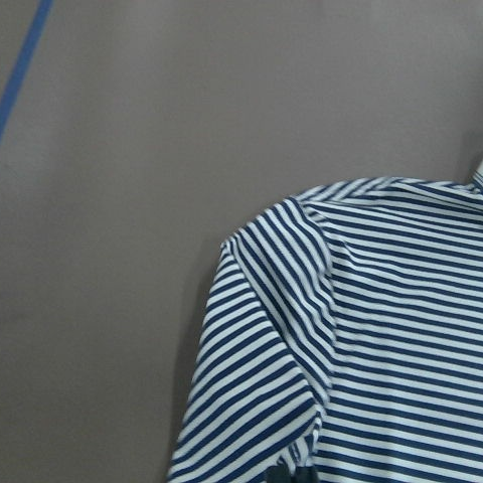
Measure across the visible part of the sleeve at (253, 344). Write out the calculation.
Physical size ≈ 6.7 cm
Edge pixels: (201, 333), (332, 362)
Size in the image = √((332 - 201)² + (362 - 333)²) = 134 px
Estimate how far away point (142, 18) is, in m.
0.334
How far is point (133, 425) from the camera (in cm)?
21.7
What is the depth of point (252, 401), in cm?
19.6
